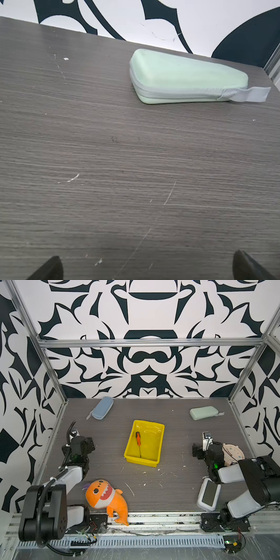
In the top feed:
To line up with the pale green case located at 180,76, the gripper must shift right.
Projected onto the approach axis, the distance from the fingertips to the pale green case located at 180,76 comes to 7.3 in.
